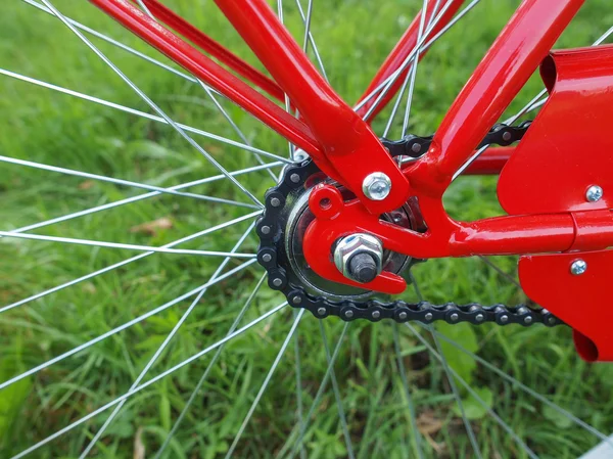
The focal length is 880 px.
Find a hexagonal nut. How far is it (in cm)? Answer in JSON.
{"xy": [357, 248], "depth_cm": 39.1}
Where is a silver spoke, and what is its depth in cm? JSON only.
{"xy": [134, 199], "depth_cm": 43.7}
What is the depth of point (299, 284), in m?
0.430
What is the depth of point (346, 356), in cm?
54.6
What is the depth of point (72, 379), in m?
0.553
